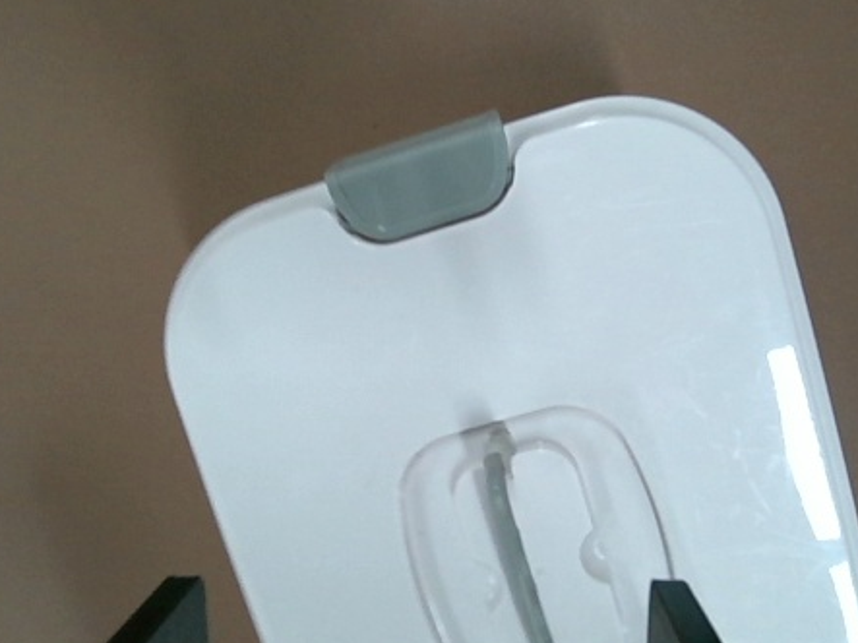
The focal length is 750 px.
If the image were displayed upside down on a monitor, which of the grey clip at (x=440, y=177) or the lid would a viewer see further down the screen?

the grey clip

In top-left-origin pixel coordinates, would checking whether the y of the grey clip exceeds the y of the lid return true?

no

